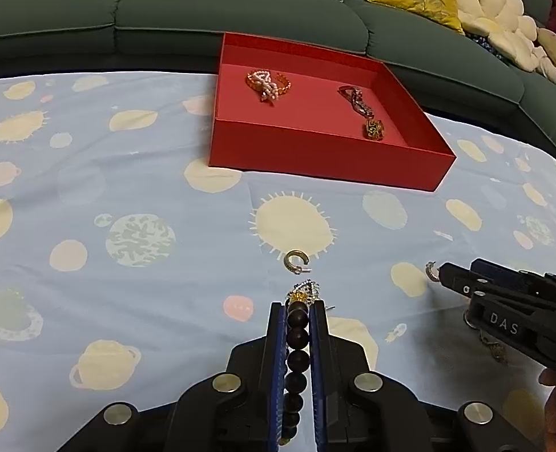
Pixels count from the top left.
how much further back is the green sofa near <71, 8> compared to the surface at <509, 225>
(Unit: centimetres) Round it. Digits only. 34
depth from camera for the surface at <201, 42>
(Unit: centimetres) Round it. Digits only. 81
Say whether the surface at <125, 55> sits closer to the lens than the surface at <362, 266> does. no
